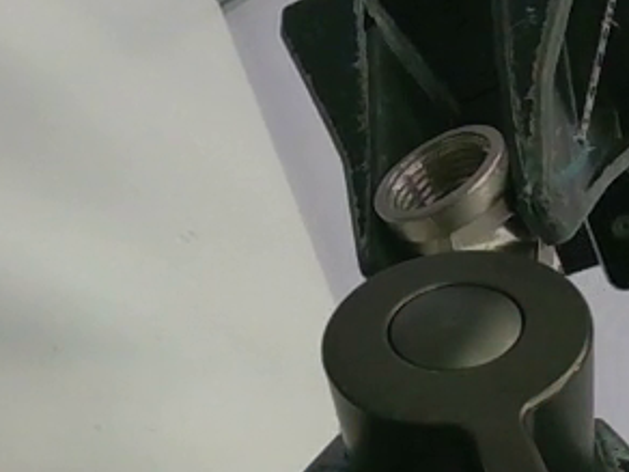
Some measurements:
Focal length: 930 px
point (259, 313) camera range (mm) = 716
point (518, 417) camera range (mm) = 88
est. distance point (259, 313) to point (100, 298) (mm) = 197
